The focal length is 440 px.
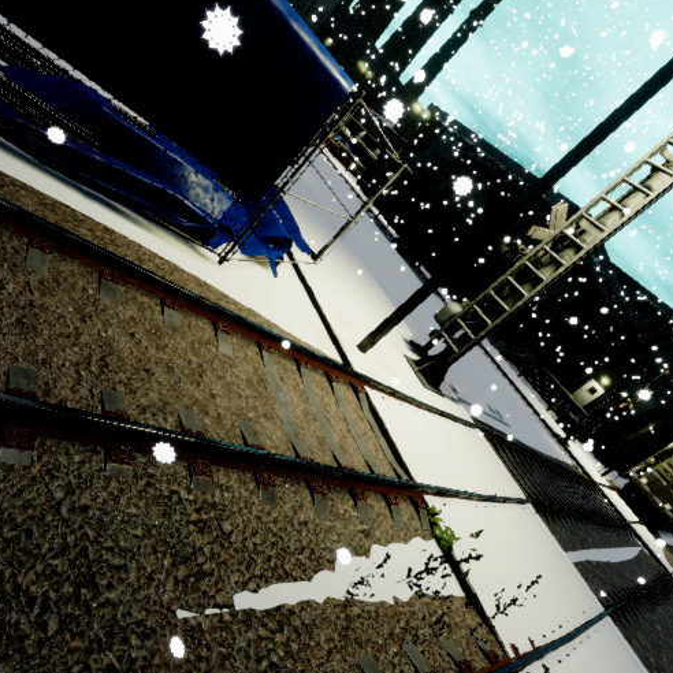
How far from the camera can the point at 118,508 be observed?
2748 millimetres

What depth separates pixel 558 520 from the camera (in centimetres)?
1182

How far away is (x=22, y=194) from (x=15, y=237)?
2.96ft

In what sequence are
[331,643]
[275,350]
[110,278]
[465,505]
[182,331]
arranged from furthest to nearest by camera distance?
[465,505] → [275,350] → [182,331] → [110,278] → [331,643]

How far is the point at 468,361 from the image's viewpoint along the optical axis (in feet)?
68.2

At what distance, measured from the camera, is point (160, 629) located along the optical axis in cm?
251

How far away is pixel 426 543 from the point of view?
18.5ft

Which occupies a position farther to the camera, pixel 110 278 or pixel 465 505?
pixel 465 505

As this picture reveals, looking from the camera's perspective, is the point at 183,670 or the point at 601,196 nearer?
the point at 183,670

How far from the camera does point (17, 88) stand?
543 centimetres

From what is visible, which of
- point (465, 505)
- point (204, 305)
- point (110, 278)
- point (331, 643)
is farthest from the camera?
point (465, 505)

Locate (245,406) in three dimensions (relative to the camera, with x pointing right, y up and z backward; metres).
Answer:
(-0.98, -0.76, -4.63)

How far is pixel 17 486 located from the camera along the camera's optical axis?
237 cm

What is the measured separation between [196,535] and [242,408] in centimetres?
164

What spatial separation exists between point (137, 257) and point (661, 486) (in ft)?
103

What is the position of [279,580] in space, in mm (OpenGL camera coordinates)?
(-461, -1978, -3443)

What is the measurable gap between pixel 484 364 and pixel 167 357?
2284 centimetres

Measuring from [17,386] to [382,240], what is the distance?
2941 centimetres

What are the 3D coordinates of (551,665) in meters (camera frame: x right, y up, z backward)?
(2.75, -4.21, -5.53)

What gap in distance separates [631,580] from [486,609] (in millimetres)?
11540

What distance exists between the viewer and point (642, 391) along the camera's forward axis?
7.63 meters

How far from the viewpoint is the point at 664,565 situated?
65.0ft

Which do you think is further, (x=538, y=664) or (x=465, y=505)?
(x=465, y=505)
